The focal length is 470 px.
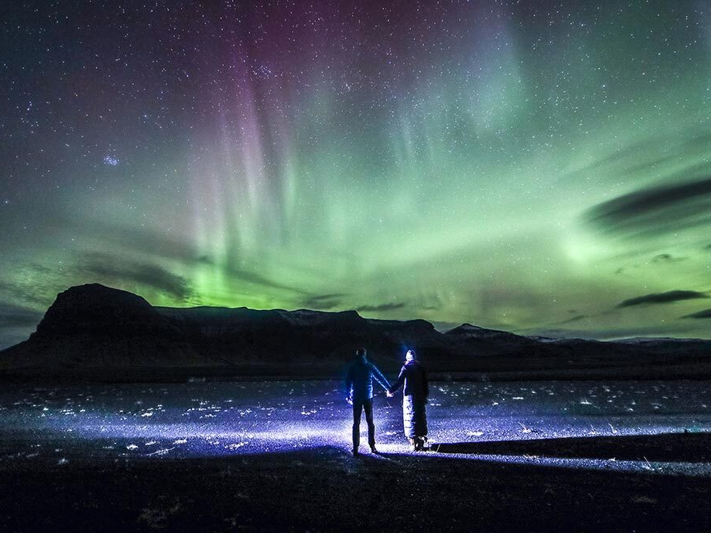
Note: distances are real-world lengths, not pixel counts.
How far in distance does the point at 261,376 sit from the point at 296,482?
62.2 metres

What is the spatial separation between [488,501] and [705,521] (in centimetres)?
270

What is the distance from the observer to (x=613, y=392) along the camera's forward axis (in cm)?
2975

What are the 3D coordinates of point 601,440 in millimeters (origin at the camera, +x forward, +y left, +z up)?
(11893, -6223, -4439)

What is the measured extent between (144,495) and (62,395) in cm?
3222

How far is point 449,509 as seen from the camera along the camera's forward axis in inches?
259

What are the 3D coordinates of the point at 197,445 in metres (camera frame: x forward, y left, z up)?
(12.21, 4.10, -4.68)

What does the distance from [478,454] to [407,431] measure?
1.62 meters

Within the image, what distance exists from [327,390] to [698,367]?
68139 millimetres

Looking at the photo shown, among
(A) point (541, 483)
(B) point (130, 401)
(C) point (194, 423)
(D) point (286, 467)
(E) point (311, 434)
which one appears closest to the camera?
(A) point (541, 483)

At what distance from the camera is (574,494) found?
7.28 m

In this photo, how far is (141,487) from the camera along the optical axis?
317 inches

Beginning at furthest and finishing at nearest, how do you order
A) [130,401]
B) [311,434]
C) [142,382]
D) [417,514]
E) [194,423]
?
[142,382]
[130,401]
[194,423]
[311,434]
[417,514]

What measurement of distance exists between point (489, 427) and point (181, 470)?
906 centimetres

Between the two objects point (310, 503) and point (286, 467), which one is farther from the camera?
point (286, 467)

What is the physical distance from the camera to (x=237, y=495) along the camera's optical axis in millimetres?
7507

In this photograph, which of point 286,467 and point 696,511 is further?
point 286,467

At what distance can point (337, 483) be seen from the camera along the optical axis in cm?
802

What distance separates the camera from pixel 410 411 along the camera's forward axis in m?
10.7

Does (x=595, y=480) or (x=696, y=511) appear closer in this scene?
(x=696, y=511)

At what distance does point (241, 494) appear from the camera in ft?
24.8

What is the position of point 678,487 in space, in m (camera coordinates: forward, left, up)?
(7.56, -5.21, -3.58)

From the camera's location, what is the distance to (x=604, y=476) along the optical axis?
27.2ft
